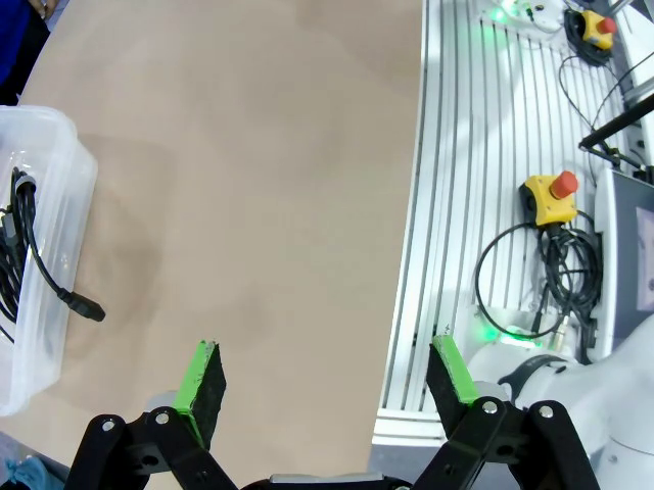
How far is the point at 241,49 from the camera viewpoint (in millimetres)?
425

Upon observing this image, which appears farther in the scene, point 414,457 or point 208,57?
point 414,457

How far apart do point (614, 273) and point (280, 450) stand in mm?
613

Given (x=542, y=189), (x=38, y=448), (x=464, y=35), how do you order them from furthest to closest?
(x=464, y=35) > (x=542, y=189) > (x=38, y=448)

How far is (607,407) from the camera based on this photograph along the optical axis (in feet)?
0.848

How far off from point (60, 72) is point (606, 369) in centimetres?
78.1

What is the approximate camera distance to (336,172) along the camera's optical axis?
0.415m

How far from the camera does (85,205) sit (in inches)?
14.63

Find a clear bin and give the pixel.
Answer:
[57, 240]

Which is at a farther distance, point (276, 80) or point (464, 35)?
point (464, 35)

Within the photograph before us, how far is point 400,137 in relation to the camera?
16.74 inches

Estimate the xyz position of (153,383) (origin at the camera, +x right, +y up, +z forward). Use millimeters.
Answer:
(-198, -151, 376)

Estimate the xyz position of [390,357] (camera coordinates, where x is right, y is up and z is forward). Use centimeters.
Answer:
(10.0, -16.3, 54.9)

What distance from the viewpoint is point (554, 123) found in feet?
2.005

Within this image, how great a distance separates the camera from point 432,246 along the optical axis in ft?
1.861

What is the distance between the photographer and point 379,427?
0.537 metres

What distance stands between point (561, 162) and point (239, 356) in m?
0.657

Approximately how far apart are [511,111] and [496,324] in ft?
1.292
